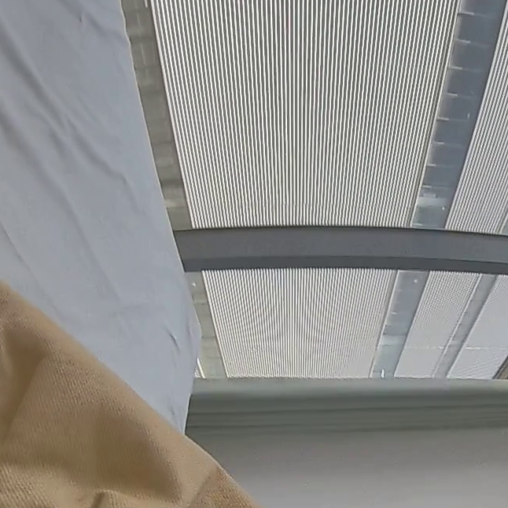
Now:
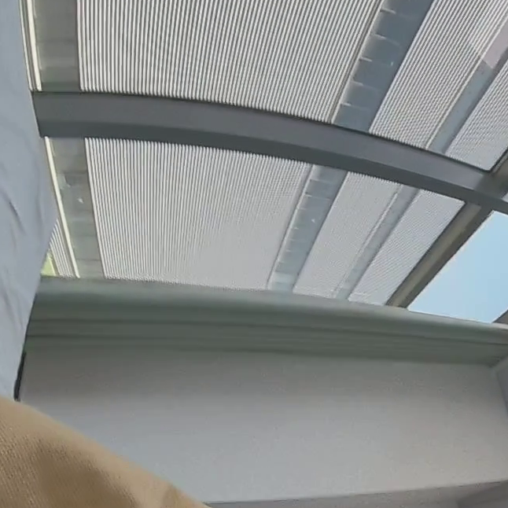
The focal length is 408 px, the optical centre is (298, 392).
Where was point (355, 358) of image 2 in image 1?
[470, 428]
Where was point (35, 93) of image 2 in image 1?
[174, 231]
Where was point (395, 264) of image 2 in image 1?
[497, 338]
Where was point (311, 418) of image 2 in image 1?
[432, 489]
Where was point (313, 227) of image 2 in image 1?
[422, 317]
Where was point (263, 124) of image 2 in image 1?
[370, 239]
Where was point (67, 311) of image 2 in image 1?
[211, 407]
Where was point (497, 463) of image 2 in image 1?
out of view
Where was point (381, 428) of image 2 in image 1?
[499, 493]
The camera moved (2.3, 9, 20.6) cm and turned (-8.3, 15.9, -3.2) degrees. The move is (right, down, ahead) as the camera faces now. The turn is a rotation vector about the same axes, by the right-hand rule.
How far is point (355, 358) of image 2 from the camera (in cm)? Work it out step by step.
Same point in image 1: (470, 428)
Lens distortion: too large to triangulate
Depth by eye ≈ 234.6 cm
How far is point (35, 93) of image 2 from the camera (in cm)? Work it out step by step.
Same point in image 1: (174, 231)
Lens distortion: too large to triangulate
Depth by eye ≈ 93.2 cm
